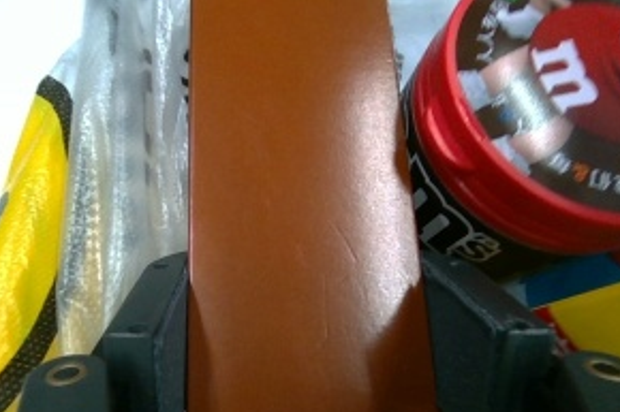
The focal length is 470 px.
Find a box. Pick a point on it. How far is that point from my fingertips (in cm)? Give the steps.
Where the fingertips would meet: pixel (301, 281), depth ≈ 11.2 cm
Box: pixel (298, 212), depth ≈ 8.8 cm
Ahead = object depth - fingertip depth = 8.8 - 11.2 = -2.4 cm
Right of the fingertips ≈ -0.2 cm
Down from the fingertips ≈ -1.4 cm
Distance = √(ahead² + right² + down²) = √((-2.4)² + (-0.2)² + (-1.4)²) = 2.8 cm
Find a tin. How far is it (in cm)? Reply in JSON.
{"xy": [561, 116], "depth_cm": 8.7}
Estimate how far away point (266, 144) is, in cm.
9.1
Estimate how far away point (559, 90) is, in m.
0.09
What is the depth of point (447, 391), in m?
0.08
